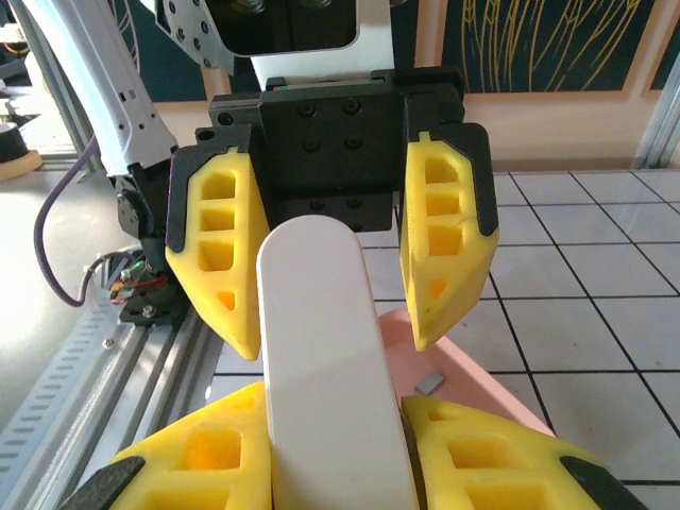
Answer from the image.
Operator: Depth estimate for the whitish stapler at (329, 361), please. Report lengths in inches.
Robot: approx. 3 inches
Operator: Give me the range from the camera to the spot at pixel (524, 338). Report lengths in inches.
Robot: approx. 17 inches
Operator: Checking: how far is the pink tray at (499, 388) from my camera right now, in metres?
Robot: approx. 0.33 metres
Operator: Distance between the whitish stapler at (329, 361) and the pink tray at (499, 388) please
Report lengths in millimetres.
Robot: approx. 299 millimetres
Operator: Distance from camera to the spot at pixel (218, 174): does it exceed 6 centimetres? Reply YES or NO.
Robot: YES
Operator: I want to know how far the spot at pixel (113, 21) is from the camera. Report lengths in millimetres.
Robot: approx. 375 millimetres
